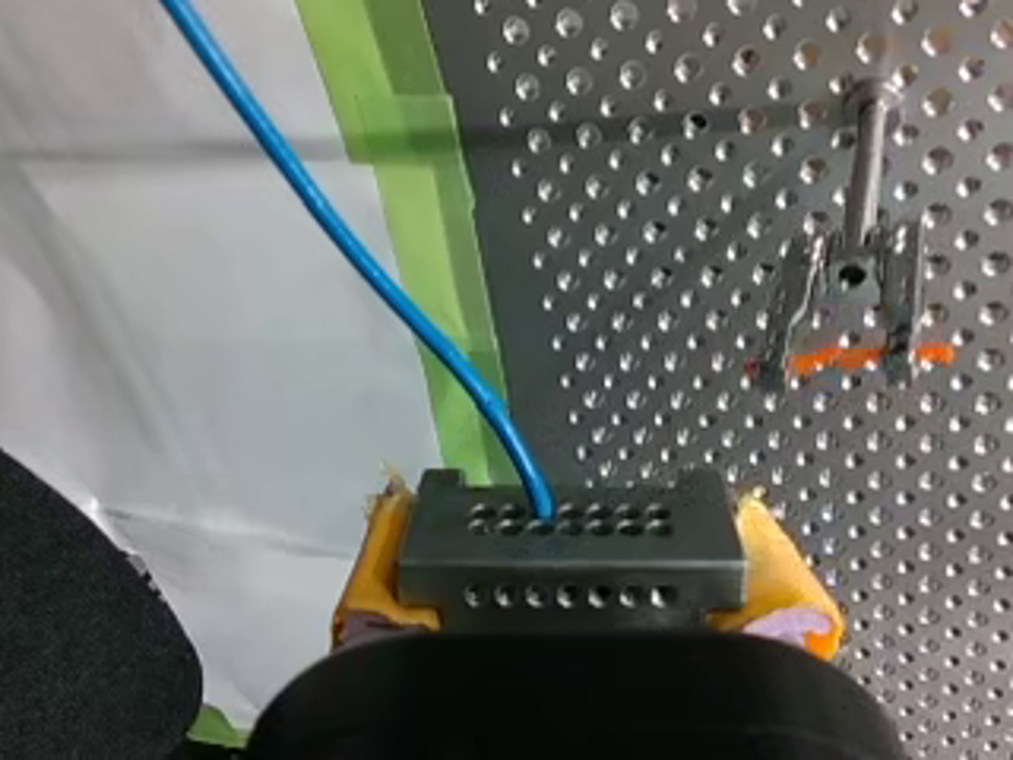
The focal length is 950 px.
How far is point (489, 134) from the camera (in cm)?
36.7
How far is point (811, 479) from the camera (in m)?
0.417
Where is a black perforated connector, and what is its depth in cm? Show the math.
Pixel: (571, 533)
Edges: (400, 549), (739, 549)
Size in the image = 739 − 400 = 339 px
Real size ≈ 4.0 cm
Distance = focal length × real size / size in the image = 950 × 4.0 / 339 = 11.2 cm
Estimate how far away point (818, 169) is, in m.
0.340
